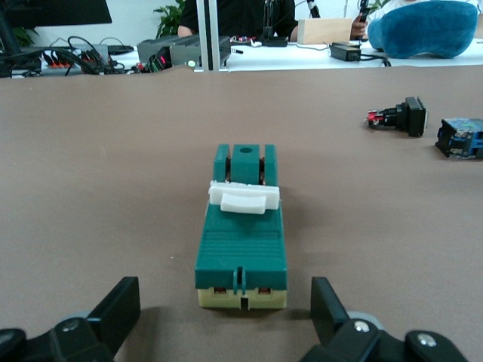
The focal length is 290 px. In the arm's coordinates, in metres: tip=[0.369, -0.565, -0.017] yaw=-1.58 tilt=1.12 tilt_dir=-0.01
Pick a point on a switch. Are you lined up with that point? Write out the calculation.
Switch: at (241, 241)
Where the gripper would land if it went straight down: (225, 294)
Offset right in the picture: about 0.011 m
Offset up in the picture: about 0.002 m
Picture right, in the arm's axes = (cos(yaw), sin(yaw)) = (cos(-1.58), sin(-1.58)) = (-0.009, -1.000)
Picture up, in the arm's axes = (-sin(yaw), cos(yaw)) = (1.000, -0.009)
Move = offset right * picture right + offset up * picture up = 0.011 * (-0.009, -1.000) + 0.002 * (1.000, -0.009) = (0.002, -0.011) m
Goal = tip + move = (0.369, -0.565) + (0.002, -0.011) = (0.371, -0.576) m
Length of the move = sqrt(0.002^2 + (-0.011)^2) = 0.011 m
Lined up (within 0.02 m)? 0.011 < 0.02, so yes
